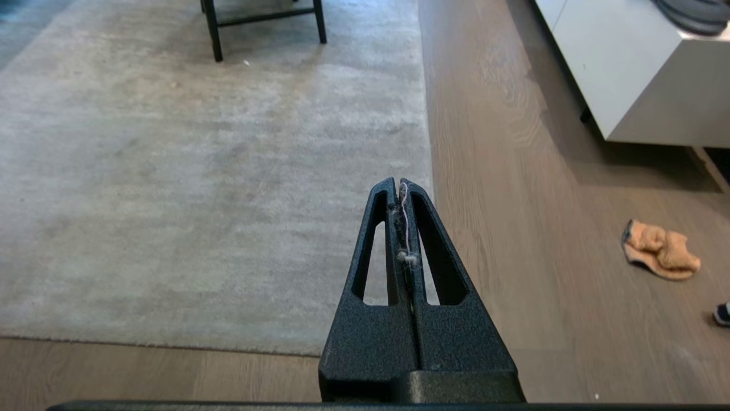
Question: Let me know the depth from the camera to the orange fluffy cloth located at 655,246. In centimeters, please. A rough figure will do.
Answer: 91 cm.

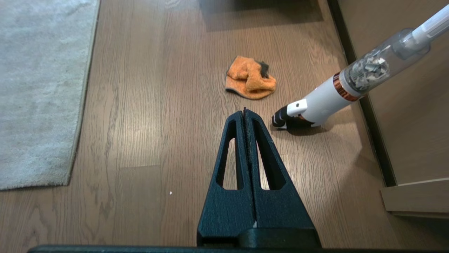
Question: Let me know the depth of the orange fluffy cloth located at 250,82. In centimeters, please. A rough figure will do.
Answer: 70 cm.

